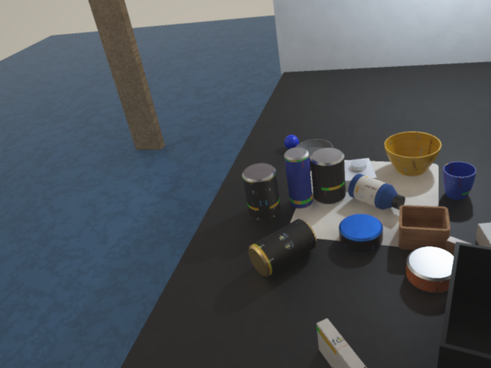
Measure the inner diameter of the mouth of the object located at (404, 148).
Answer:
0.120 metres
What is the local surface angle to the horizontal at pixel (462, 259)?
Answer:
90 deg
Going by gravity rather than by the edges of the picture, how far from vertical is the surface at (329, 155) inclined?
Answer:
90 deg
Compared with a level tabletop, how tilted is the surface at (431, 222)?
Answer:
89 deg
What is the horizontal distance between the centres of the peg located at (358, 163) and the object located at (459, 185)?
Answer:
0.224 metres
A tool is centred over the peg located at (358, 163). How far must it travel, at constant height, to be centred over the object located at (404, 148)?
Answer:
0.124 metres
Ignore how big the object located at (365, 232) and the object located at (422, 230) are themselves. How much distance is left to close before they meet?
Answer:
0.029 metres
